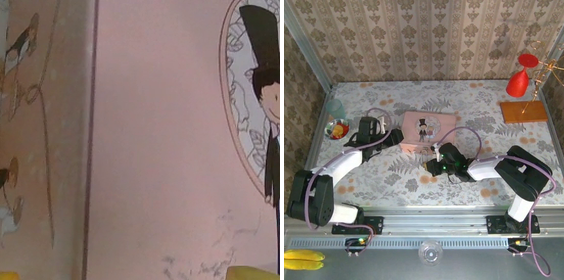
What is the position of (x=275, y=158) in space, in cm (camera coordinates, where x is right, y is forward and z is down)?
(5.8, 17.4, 0.8)

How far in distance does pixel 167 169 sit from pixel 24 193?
54mm

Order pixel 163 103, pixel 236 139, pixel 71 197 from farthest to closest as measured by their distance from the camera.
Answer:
pixel 236 139 > pixel 163 103 > pixel 71 197

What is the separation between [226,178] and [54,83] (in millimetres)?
72

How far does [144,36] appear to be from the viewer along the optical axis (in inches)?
5.46

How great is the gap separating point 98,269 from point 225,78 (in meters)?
0.092

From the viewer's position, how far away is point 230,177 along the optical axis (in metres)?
0.153

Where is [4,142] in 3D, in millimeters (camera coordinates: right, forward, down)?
(-61, 175, 1)

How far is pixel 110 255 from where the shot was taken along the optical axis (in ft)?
0.374

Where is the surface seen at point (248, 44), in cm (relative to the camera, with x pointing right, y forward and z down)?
(4.7, 17.7, -4.2)

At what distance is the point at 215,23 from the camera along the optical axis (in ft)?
0.540

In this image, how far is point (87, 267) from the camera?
10.9cm

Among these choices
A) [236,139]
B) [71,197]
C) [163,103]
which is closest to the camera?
[71,197]

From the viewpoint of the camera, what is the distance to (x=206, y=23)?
161 millimetres

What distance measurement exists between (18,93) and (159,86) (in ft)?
0.217

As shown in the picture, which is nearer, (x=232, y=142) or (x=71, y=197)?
(x=71, y=197)

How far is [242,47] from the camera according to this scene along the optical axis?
173mm

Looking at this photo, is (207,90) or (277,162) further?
(277,162)

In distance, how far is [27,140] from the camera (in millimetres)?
152

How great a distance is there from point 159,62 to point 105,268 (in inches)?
2.81

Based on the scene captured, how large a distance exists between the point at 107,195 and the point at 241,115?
0.074 meters

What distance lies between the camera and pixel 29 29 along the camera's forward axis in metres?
0.170

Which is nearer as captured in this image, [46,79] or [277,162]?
[46,79]
